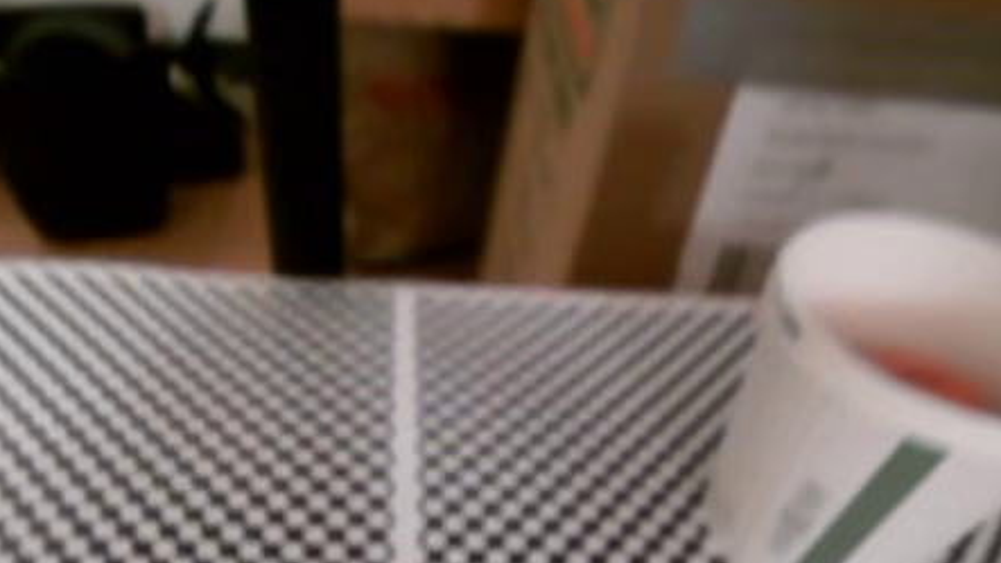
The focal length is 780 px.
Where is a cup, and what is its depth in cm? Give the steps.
Location: (834, 473)
Opposite edges: (789, 240), (975, 524)
Apparent size = sqrt((975 - 789)^2 + (524 - 240)^2) = 339 px
True size ≈ 8.9 cm
Distance from the camera = focal length * true size / apparent size = 780 * 8.9 / 339 = 20.5 cm
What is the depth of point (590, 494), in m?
0.269
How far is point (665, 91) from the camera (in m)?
0.429
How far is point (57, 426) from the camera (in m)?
0.264
